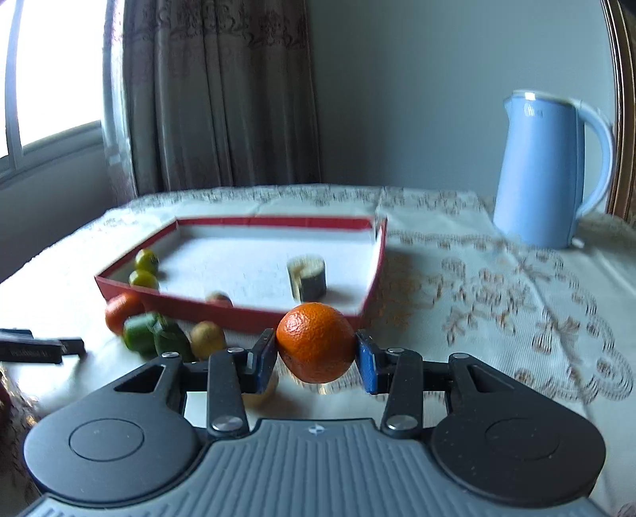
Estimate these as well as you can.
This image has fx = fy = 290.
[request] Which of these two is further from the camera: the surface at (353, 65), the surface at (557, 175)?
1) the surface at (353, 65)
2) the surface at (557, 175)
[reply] 1
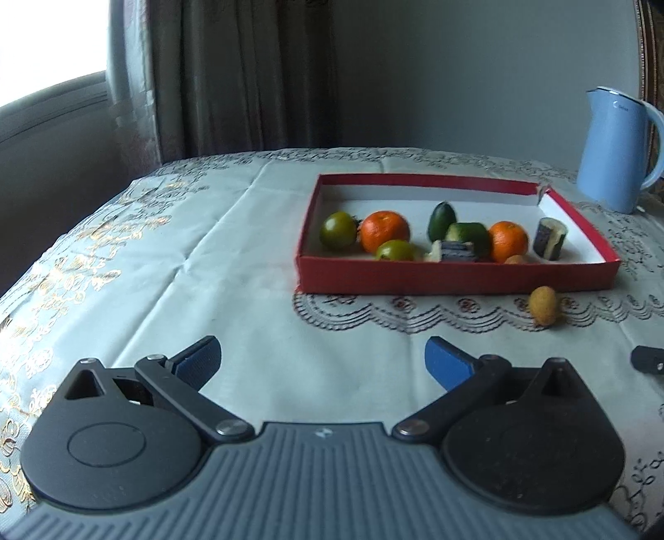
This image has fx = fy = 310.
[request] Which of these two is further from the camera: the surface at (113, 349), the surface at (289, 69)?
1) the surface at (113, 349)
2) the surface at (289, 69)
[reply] 2
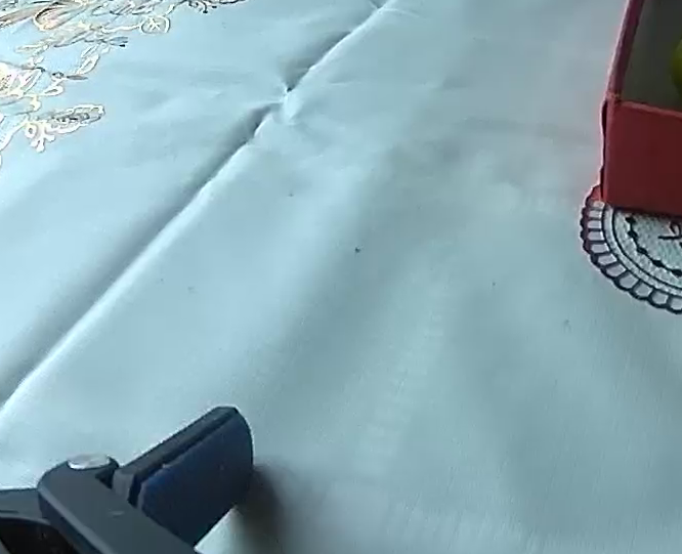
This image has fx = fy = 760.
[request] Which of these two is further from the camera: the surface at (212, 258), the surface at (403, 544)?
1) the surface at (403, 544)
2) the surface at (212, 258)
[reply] 2
